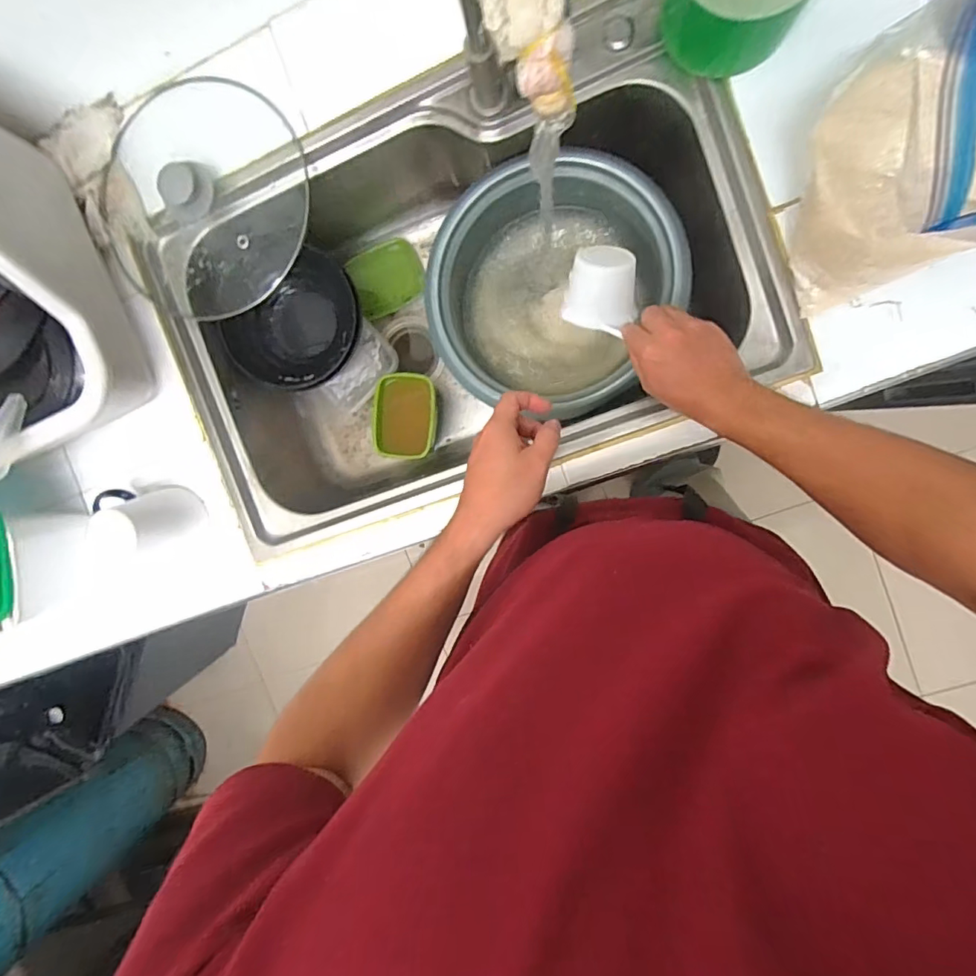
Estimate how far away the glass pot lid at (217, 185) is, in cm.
57.3
